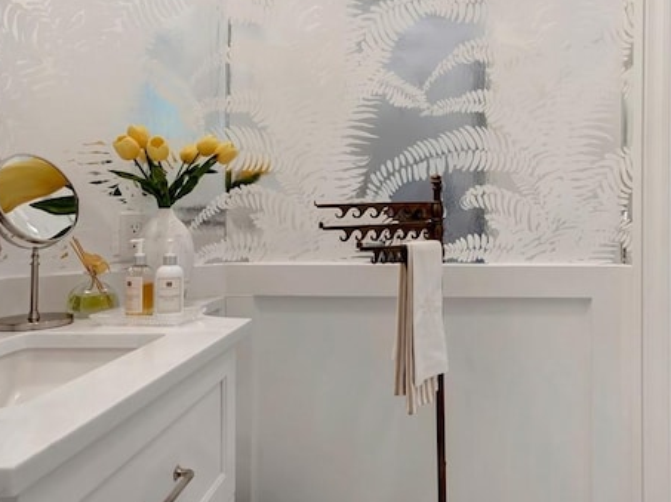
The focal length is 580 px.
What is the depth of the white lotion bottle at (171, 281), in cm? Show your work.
Edge pixels: (170, 238), (170, 314)
True size ≈ 14.7 cm
Apparent size = 314 - 238 = 76 px
Distance = focal length · true size / apparent size = 580 · 14.7 / 76 = 112.2 cm
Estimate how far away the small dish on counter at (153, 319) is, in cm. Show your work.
Edge pixels: (88, 318), (203, 314)
True size ≈ 22.1 cm
Apparent size = √((203 - 88)² + (318 - 314)²) = 115 px
Distance = focal length · true size / apparent size = 580 · 22.1 / 115 = 111.5 cm
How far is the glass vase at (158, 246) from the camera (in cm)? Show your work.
Edge pixels: (174, 209), (186, 281)
True size ≈ 16.1 cm
Apparent size = √((186 - 174)² + (281 - 209)²) = 73 px
Distance = focal length · true size / apparent size = 580 · 16.1 / 73 = 127.9 cm
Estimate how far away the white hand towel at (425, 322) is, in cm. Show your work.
Edge pixels: (424, 240), (431, 378)
True size ≈ 31.0 cm
Apparent size = √((431 - 424)² + (378 - 240)²) = 138 px
Distance = focal length · true size / apparent size = 580 · 31.0 / 138 = 130.3 cm
